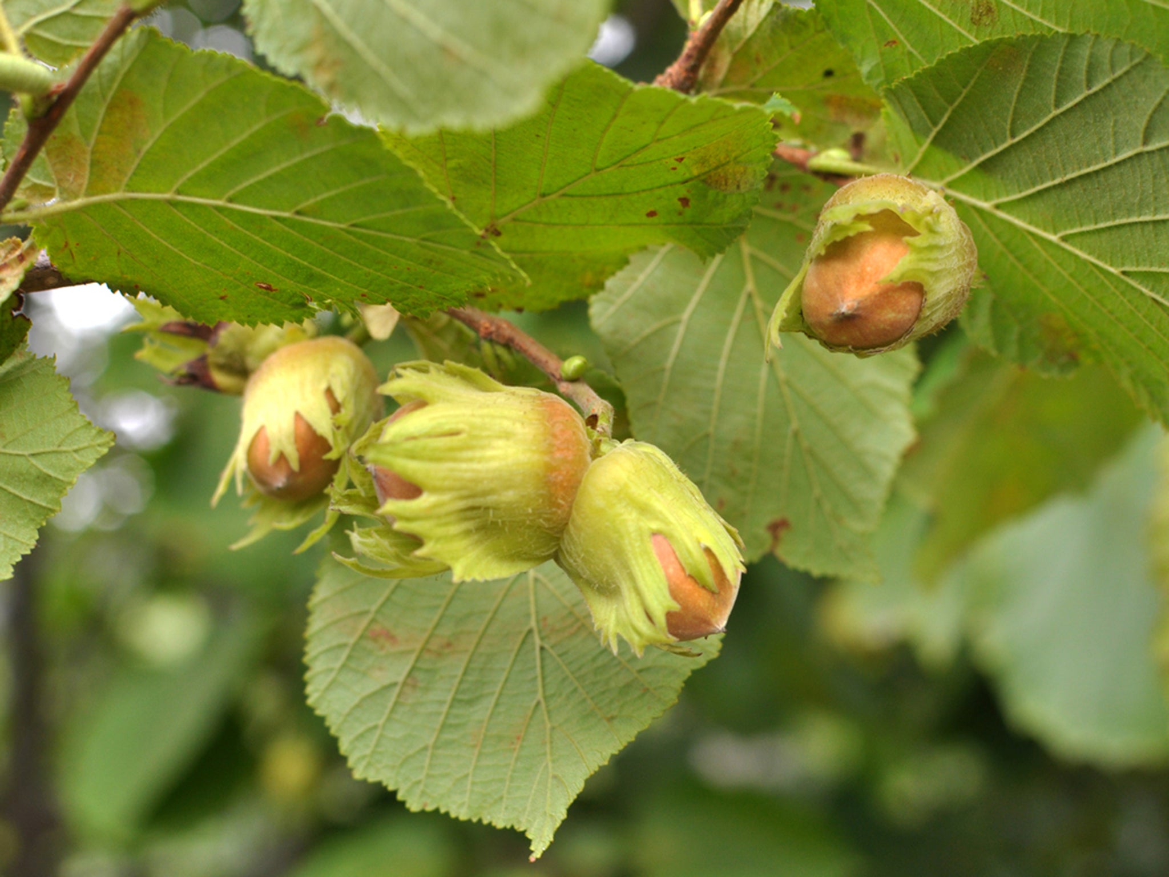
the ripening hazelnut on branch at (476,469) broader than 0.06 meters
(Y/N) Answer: N
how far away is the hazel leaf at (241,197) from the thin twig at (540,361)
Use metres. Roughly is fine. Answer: 0.05 meters
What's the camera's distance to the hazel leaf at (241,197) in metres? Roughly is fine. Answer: 0.18 meters
